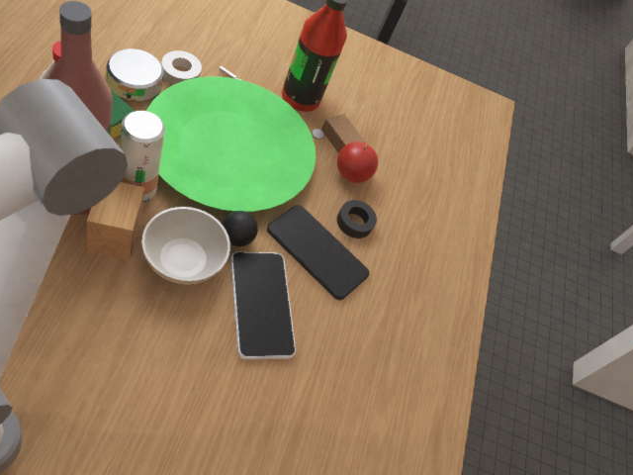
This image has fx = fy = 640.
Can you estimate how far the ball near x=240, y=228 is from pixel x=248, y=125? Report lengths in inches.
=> Pixel x=248, y=125 and the ball near x=240, y=228 sit about 9.2 inches from each other.
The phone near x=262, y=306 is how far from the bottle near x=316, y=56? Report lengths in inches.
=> The distance from the bottle near x=316, y=56 to the phone near x=262, y=306 is 15.7 inches.
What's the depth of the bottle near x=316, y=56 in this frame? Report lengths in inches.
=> The camera sees the bottle near x=316, y=56 at a depth of 38.7 inches.
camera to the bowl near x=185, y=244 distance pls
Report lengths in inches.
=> The range from the camera to the bowl near x=185, y=244 is 34.1 inches.
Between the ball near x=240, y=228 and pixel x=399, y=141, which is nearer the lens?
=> Looking at pixel x=399, y=141 and the ball near x=240, y=228, what sits nearer the lens is the ball near x=240, y=228.
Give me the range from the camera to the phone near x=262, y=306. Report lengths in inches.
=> In this image, the depth of the phone near x=262, y=306 is roughly 33.3 inches.
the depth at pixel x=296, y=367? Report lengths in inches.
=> Seen from the camera, pixel x=296, y=367 lies at a depth of 32.3 inches.
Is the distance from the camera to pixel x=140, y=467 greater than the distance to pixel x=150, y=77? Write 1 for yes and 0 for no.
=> 0
